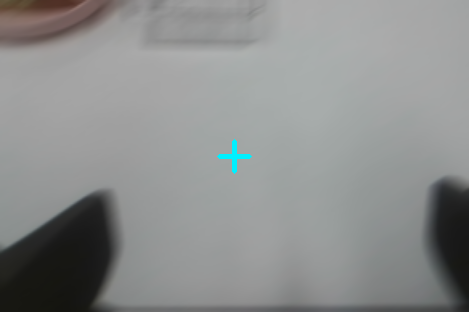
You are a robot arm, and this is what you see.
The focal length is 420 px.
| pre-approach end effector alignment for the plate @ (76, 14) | left by 19.4 cm and up by 0.5 cm |
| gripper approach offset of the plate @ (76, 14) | 35.2 cm |
